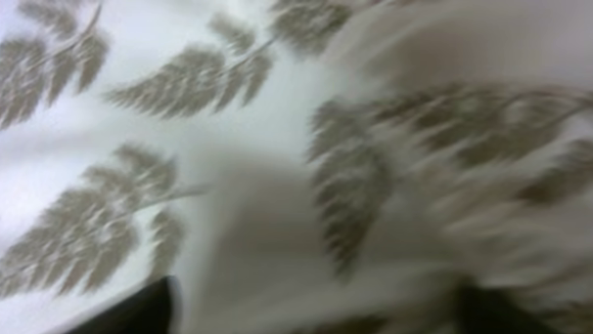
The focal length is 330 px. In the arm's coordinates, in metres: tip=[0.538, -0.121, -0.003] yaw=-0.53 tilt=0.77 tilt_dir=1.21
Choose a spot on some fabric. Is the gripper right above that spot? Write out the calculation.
Fabric: at (334, 158)
Where the gripper would land: (324, 304)
Gap right in the image: about 0.004 m
Gap up in the image: about 0.049 m
Image right, in the arm's axes = (cos(yaw), sin(yaw)) = (cos(-0.53), sin(-0.53)) = (0.863, -0.506)
Image up, in the arm's axes = (-sin(yaw), cos(yaw)) = (0.506, 0.863)
Move = gap right * image right + gap up * image up = 0.004 * (0.863, -0.506) + 0.049 * (0.506, 0.863) = (0.028, 0.040) m
Target = tip + move = (0.538, -0.121) + (0.028, 0.040) = (0.566, -0.081) m
Length of the move = sqrt(0.028^2 + 0.040^2) = 0.049 m
Lined up (within 0.02 m)? 0.049 >= 0.02, so no
